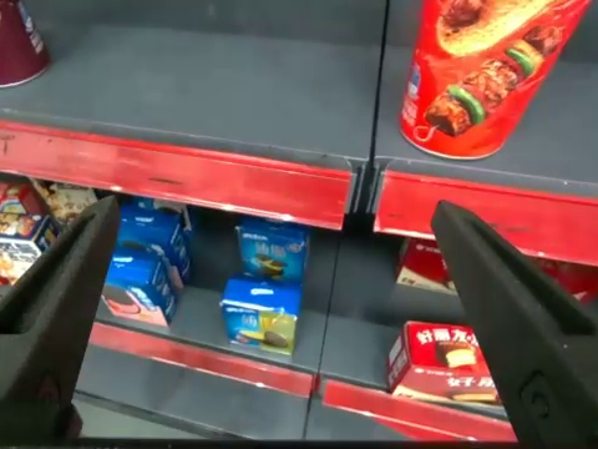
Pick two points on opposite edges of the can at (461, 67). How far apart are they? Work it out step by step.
Physical span ≈ 6.7 cm
Endpoints: (413, 58), (540, 83)
Apparent span = sqrt((540 - 413)^2 + (83 - 58)^2) = 129 px
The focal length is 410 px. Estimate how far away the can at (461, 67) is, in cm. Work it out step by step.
Depth = focal length * physical span / apparent span = 410 * 6.7 / 129 = 21.3 cm
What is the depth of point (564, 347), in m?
0.07
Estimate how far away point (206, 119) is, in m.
0.29
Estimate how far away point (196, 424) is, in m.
0.96
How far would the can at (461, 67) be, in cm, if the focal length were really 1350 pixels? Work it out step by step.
Depth = focal length * physical span / apparent span = 1350 * 6.7 / 129 = 70.1 cm
